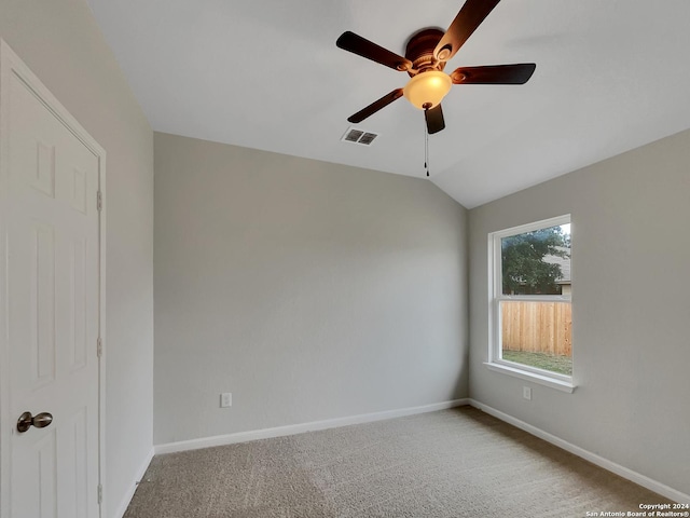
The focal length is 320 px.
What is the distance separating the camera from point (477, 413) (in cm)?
347

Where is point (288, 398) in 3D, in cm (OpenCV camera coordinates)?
(-52, 129, 300)

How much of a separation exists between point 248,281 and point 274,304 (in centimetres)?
32

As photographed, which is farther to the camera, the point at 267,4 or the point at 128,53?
the point at 128,53

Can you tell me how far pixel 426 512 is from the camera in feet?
6.51

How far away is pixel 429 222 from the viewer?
3.70 meters

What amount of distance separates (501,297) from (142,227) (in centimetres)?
344

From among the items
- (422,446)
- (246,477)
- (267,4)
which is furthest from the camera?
(422,446)

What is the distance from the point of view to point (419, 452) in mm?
2678

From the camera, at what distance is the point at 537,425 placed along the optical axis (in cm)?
296

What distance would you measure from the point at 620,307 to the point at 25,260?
3.37 meters

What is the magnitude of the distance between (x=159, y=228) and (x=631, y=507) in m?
3.81

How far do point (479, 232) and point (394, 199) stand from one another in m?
1.08

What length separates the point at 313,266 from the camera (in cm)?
316

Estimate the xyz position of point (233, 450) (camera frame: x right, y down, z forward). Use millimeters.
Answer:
(-923, 1584, 2688)

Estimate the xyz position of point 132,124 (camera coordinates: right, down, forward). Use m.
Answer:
(-1.42, -0.90, 2.17)

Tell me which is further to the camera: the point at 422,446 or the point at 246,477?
the point at 422,446

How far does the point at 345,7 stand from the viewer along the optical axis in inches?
61.1

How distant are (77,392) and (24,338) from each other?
1.51ft

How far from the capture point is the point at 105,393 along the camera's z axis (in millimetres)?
1675

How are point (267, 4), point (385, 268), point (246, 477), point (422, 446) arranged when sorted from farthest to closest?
point (385, 268)
point (422, 446)
point (246, 477)
point (267, 4)

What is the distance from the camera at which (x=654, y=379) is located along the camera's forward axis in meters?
2.18
